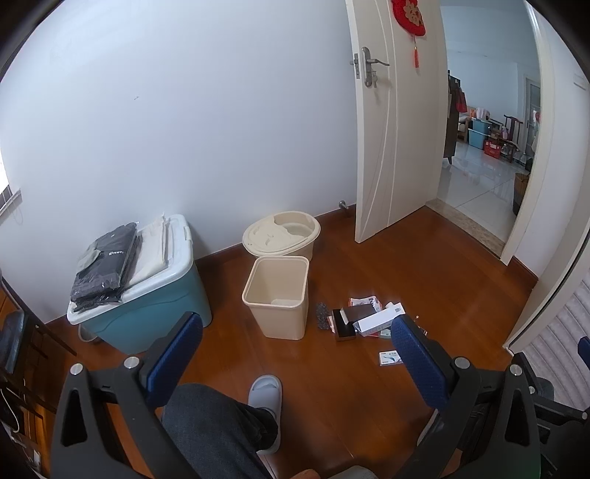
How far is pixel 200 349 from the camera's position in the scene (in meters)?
0.83

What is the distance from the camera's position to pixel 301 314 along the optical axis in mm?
736

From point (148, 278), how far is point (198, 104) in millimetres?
726

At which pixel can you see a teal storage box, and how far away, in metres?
(147, 306), 0.664 metres

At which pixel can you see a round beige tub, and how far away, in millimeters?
(282, 234), 1069 millimeters

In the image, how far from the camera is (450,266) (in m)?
1.03

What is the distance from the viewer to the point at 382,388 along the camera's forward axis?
0.63 m

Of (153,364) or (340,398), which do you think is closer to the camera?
(153,364)

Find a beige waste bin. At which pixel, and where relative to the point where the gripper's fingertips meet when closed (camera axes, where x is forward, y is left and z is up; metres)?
[276,296], offset (0.836, 0.082, -0.180)

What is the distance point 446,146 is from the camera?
200.3cm

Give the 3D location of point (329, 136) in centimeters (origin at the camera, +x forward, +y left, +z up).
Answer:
(108.8, -18.5, 60.7)

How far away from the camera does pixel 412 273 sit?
3.420ft

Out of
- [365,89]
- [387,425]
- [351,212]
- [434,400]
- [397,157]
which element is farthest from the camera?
[351,212]

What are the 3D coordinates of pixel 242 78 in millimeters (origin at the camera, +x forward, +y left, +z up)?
(745, 229, 743)

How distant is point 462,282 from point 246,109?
1.38 metres

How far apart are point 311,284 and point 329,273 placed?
0.372 feet

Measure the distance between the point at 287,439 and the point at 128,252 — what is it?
2.842 feet

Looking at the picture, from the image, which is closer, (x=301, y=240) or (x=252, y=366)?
(x=252, y=366)

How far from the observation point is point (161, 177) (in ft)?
2.77

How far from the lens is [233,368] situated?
756mm
